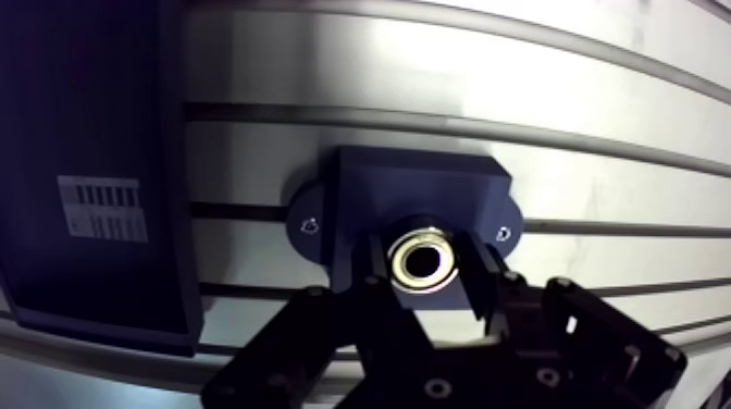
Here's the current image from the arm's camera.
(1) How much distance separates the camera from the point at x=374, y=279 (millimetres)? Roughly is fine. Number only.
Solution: 136
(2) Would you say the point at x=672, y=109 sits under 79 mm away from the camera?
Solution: no
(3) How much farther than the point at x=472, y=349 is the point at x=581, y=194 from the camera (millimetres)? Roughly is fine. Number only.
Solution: 101
